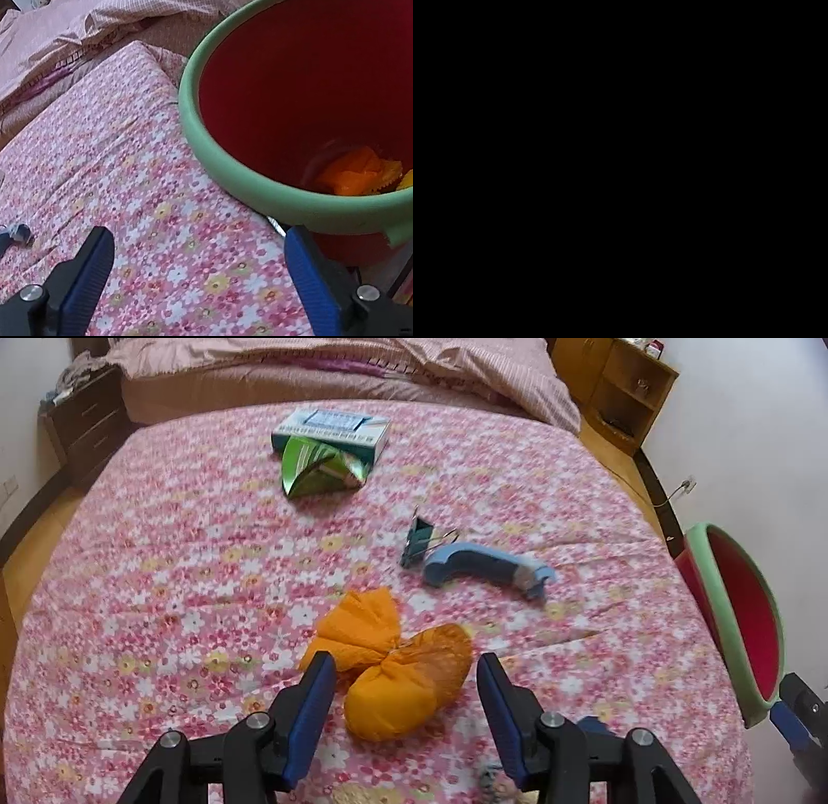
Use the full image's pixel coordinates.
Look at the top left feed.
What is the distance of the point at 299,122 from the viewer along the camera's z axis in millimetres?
369

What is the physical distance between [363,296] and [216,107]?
0.204 meters

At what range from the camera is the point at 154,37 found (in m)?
0.717

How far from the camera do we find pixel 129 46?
0.432 metres

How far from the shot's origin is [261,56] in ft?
0.989

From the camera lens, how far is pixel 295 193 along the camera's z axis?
0.160m

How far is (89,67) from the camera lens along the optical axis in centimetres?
80.9

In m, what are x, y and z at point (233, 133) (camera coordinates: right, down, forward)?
(0.024, -0.030, 0.283)

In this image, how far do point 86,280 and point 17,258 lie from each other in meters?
0.232

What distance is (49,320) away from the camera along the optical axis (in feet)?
0.229

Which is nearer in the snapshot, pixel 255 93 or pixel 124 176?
pixel 124 176

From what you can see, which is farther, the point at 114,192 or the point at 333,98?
the point at 333,98

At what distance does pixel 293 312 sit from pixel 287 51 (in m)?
0.260

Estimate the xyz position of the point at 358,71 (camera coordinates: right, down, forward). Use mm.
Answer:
(173, -106, 316)

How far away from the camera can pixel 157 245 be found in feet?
0.654

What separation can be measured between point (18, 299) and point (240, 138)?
0.248 meters

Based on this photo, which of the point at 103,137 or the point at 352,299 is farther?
the point at 103,137
